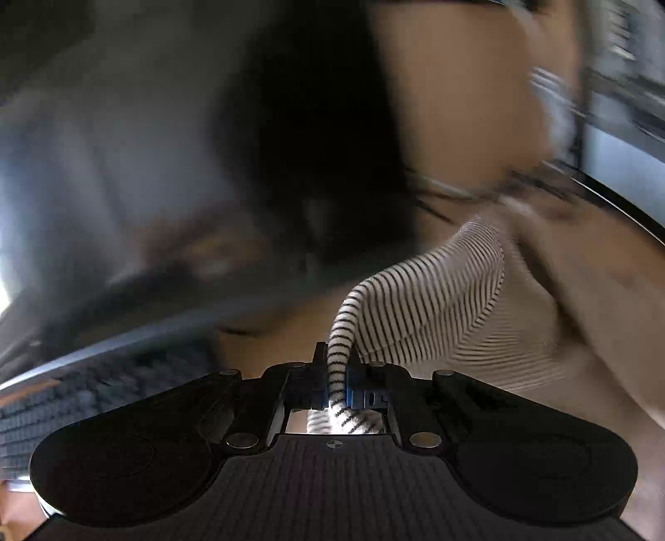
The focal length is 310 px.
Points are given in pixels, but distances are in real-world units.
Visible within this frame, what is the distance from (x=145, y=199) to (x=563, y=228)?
0.450 metres

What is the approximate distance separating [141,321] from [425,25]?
0.425 metres

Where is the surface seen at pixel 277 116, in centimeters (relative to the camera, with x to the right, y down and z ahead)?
(-3.1, -8.6, 15.3)

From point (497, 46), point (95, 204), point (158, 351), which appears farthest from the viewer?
point (497, 46)

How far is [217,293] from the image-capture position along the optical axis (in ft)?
0.654

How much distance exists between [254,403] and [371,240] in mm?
145

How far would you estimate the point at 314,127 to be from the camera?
0.160 meters

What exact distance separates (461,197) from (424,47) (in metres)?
0.209

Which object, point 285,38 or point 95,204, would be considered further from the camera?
point 95,204

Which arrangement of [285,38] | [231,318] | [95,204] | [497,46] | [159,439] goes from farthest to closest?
[497,46] > [231,318] > [95,204] > [285,38] > [159,439]

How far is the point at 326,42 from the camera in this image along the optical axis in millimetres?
135

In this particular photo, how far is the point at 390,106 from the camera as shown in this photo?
15.9 cm

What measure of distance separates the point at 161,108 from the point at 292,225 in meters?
0.107

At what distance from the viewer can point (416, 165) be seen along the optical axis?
37.4cm

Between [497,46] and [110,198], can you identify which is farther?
[497,46]

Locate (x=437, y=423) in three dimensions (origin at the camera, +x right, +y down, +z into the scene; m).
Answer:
(0.025, 0.036, 0.065)

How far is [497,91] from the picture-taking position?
334mm

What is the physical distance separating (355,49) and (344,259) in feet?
0.430

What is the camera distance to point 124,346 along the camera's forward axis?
0.205 metres

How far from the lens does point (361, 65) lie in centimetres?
14.4

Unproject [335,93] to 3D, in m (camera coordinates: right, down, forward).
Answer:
(0.002, -0.100, 0.151)

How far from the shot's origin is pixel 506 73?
318 millimetres
